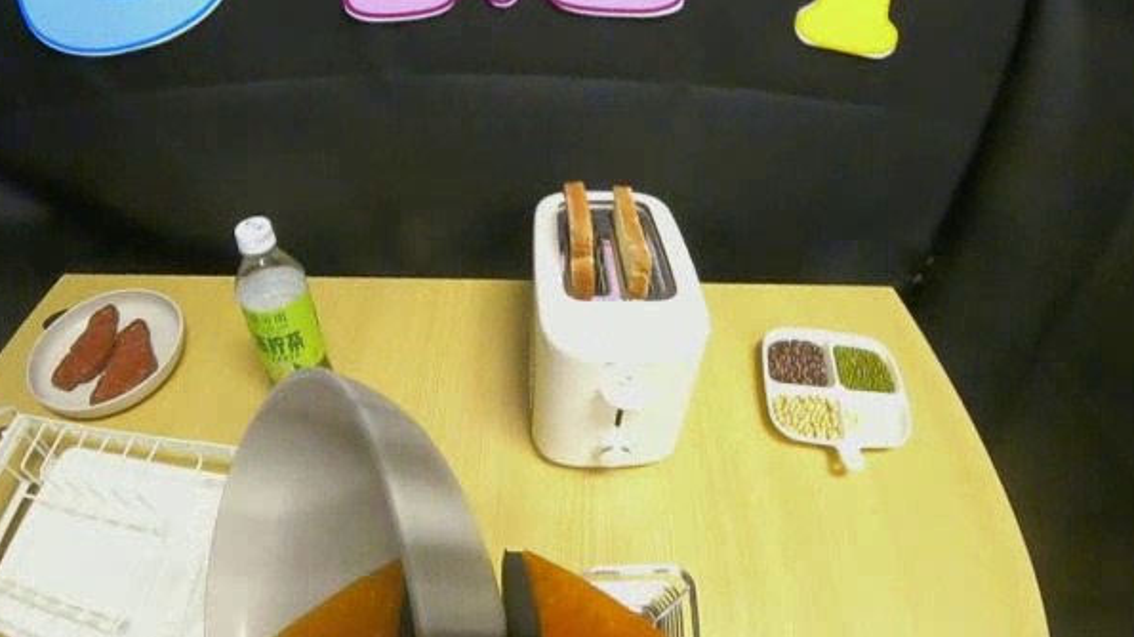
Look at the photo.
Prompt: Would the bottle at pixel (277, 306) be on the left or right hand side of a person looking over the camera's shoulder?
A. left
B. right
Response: A. left

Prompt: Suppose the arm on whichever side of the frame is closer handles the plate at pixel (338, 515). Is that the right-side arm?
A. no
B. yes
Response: A. no

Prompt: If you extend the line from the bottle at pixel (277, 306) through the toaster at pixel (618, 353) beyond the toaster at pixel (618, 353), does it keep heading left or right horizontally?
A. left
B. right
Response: B. right

